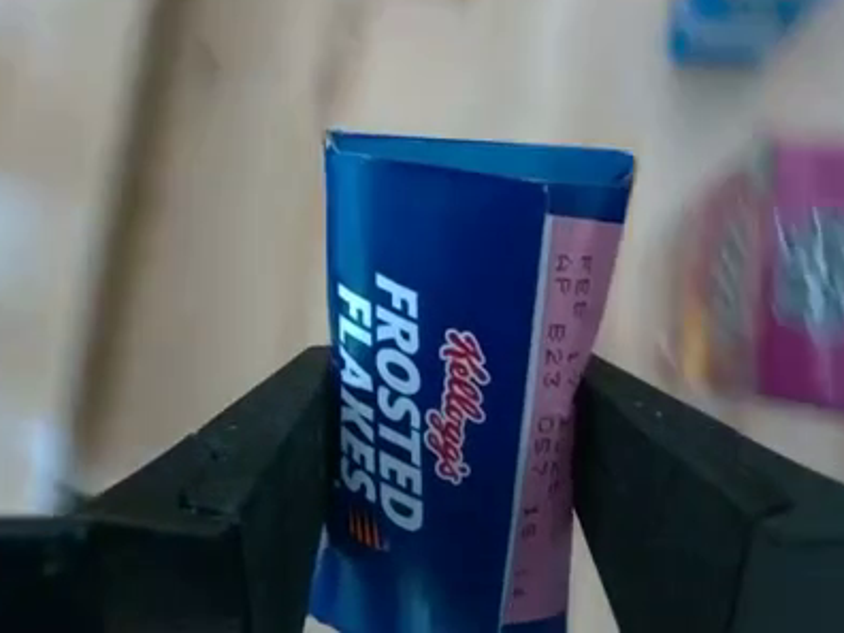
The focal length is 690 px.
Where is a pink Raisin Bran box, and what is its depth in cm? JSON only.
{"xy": [815, 261], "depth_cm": 17.7}
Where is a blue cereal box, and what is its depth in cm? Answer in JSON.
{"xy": [474, 226], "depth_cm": 8.5}
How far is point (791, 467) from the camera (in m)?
0.067
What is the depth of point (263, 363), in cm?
32.9
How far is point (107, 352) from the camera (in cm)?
34.5
